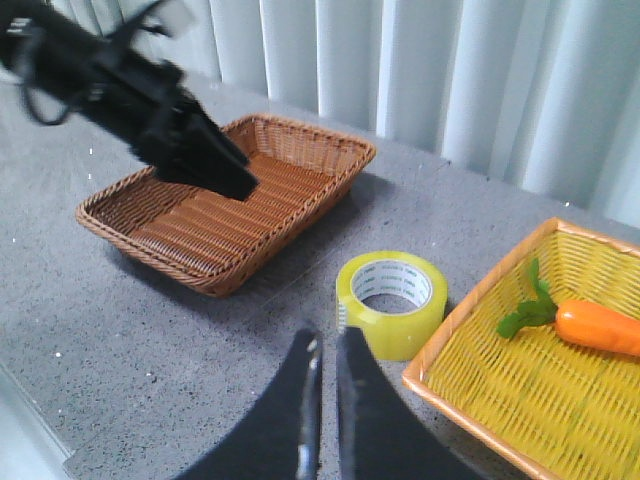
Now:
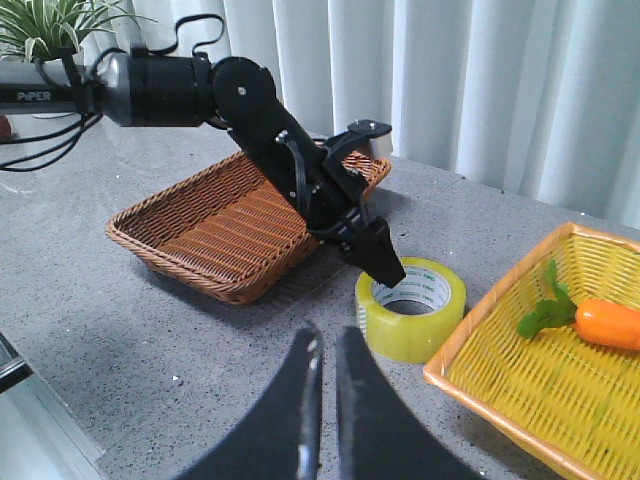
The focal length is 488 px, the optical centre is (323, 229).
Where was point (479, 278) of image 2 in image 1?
[461, 271]
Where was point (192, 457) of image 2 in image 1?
[165, 458]
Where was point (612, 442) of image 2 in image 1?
[587, 446]
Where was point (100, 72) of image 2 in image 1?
moved
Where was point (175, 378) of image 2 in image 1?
[148, 374]
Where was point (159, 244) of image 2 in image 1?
[133, 229]
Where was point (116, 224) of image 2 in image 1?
[87, 208]
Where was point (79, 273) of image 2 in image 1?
[49, 258]
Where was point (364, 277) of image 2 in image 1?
[345, 270]
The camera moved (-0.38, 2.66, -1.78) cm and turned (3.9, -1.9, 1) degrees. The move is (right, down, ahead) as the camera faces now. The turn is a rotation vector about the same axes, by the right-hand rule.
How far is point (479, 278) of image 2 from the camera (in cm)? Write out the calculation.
In image 1: (461, 271)
Lens distortion: small
Corrected for the turn = (461, 271) rotated by (-3.9, 1.9, -1) degrees = (481, 303)
Parallax in y = 303 - 278 = 25 px
Pixels from centre = 303 - 229 = 74 px
Depth = (focal length · move down - pixels from centre · move ahead) / parallax = (488 · 2.66 - 74 · (-1.78)) / 25 = (1298.08 - (-131.72)) / 25 = 1429.8 / 25 = 57.2 cm
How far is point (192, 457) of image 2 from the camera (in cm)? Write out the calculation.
In image 1: (165, 458)
Lens distortion: small
Corrected for the turn = (165, 458) rotated by (-3.9, 1.9, -1) degrees = (182, 500)
Parallax in y = 500 - 457 = 43 px
Pixels from centre = 500 - 229 = 271 px
Depth = (focal length · move down - pixels from centre · move ahead) / parallax = (488 · 2.66 - 271 · (-1.78)) / 43 = (1298.08 - (-482.38)) / 43 = 1780.46 / 43 = 41.4 cm
